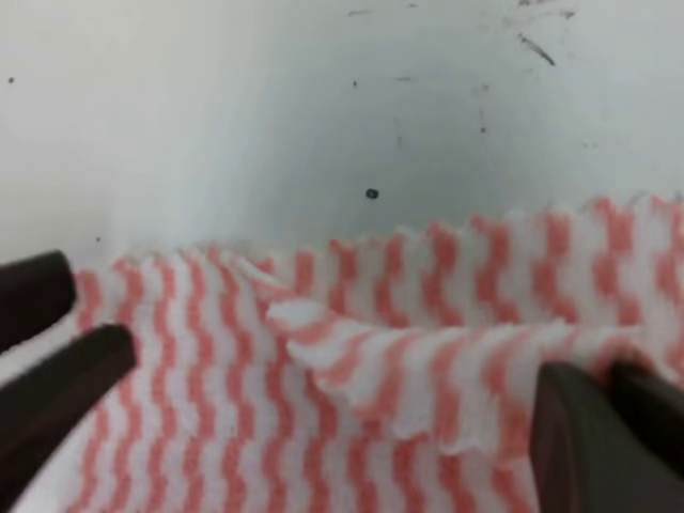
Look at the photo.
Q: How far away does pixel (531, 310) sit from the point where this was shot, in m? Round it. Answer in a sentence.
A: In camera coordinates, pixel (531, 310) has a depth of 0.16 m.
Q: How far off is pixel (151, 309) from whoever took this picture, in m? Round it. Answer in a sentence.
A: Measured from the camera, pixel (151, 309) is 0.21 m away.
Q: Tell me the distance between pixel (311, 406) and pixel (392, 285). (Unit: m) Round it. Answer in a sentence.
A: The Euclidean distance from pixel (311, 406) to pixel (392, 285) measures 0.04 m.
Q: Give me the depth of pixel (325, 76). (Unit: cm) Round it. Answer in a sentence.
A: Along the camera's viewing axis, pixel (325, 76) is 20 cm out.
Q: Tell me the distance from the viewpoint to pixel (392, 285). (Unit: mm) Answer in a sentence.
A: The range from the camera to pixel (392, 285) is 177 mm.
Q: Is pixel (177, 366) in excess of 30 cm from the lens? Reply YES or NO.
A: NO
